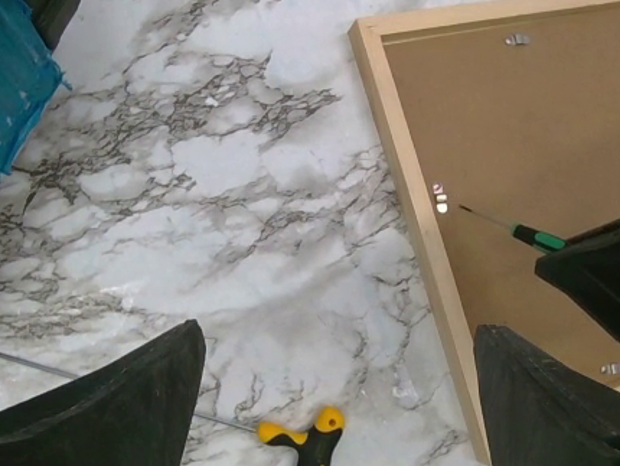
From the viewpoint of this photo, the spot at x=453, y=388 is 407 millimetres away.
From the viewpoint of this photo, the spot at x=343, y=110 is 418 millimetres away.
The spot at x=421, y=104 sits 422 millimetres from the camera.
